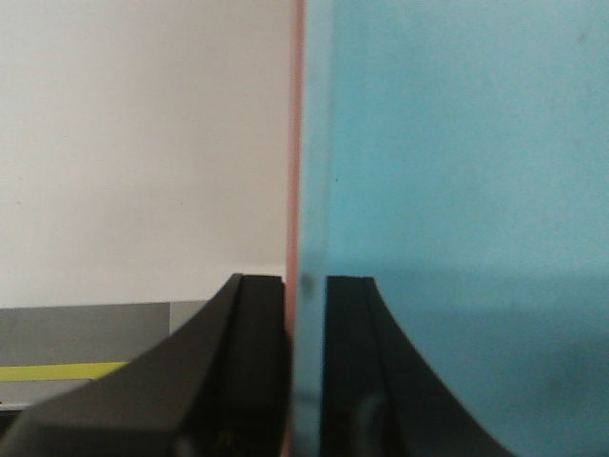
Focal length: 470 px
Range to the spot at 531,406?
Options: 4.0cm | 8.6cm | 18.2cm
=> 18.2cm
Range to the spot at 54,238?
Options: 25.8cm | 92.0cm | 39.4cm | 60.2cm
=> 25.8cm
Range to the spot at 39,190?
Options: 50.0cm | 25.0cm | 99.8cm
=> 25.0cm
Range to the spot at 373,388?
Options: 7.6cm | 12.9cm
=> 7.6cm
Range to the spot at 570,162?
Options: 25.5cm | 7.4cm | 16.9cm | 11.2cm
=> 16.9cm
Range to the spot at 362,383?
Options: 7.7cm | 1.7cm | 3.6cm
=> 7.7cm
